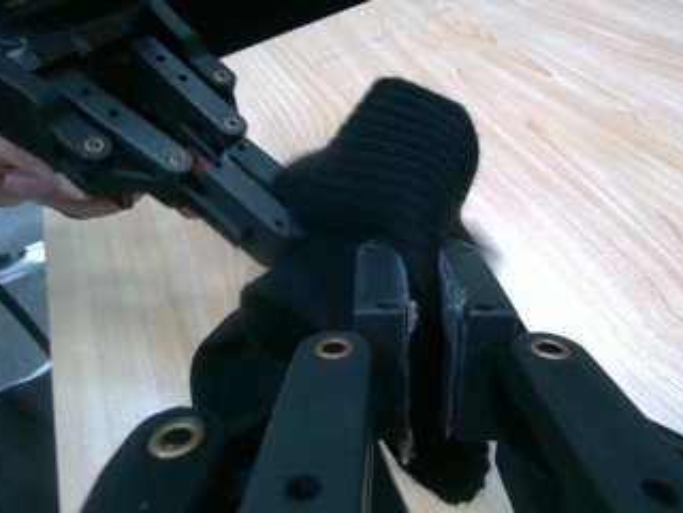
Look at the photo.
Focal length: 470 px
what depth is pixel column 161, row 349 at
about 26.9 centimeters

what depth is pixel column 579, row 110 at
about 33.2 centimeters

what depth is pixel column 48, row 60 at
about 14.6 centimeters

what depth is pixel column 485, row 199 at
about 29.3 centimeters

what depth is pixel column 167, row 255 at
about 31.5 centimeters

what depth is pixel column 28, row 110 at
about 14.0 centimeters

